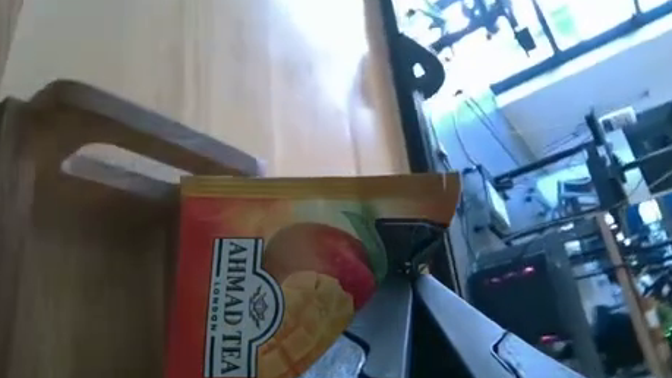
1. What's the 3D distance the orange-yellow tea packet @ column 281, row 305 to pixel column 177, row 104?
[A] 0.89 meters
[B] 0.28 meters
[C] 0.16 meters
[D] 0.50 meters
C
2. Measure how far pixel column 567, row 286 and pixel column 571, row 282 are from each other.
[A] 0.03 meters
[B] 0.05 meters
B
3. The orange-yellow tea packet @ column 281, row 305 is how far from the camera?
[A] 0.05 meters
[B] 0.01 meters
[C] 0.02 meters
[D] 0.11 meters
D
